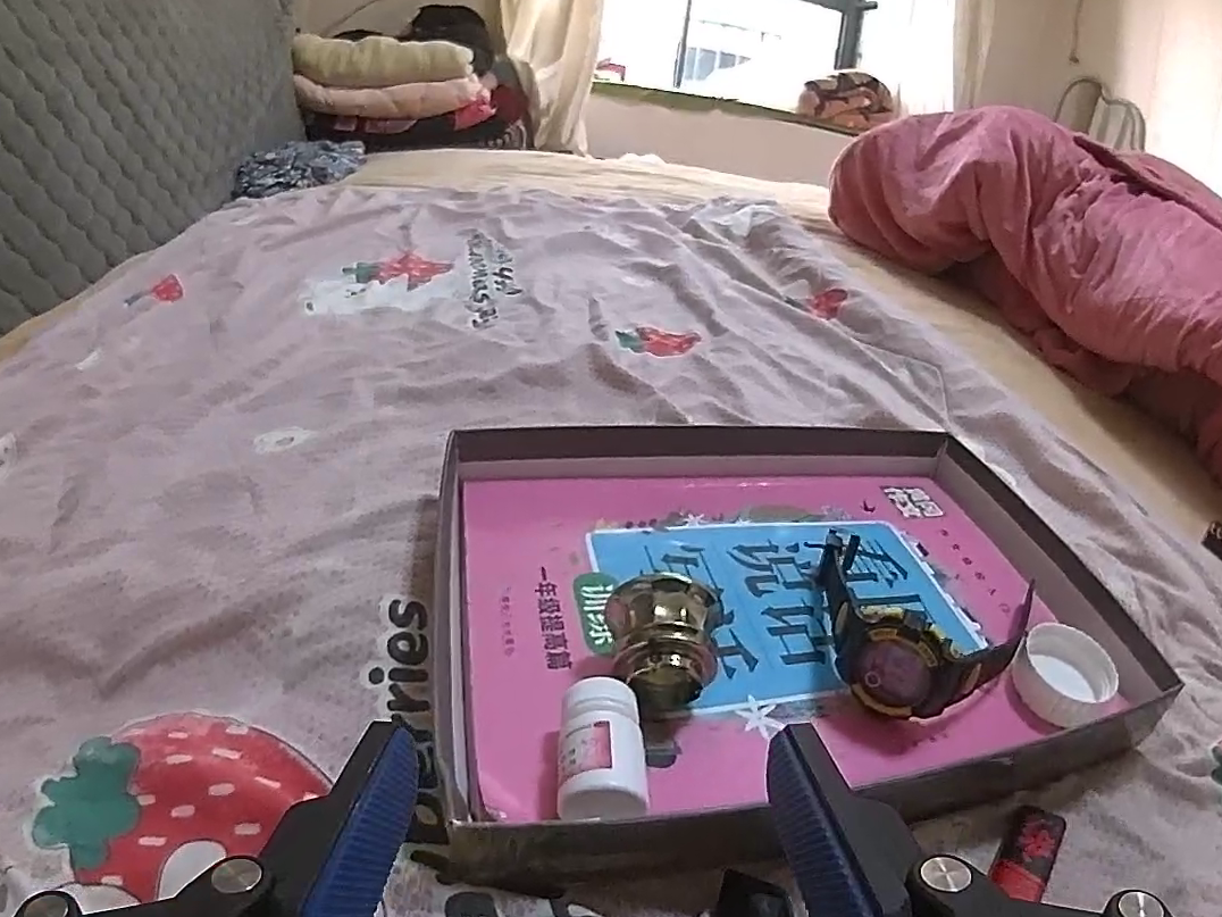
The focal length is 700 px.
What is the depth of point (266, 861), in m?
0.076
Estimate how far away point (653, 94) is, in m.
2.466
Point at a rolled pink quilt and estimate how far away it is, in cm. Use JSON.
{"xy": [1179, 321], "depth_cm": 47.7}
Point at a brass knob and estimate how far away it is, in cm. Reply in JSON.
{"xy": [664, 644], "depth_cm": 23.1}
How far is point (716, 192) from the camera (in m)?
1.304
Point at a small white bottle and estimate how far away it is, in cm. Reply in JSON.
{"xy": [602, 755], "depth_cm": 19.8}
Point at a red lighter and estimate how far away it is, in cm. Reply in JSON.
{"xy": [1026, 849], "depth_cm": 20.6}
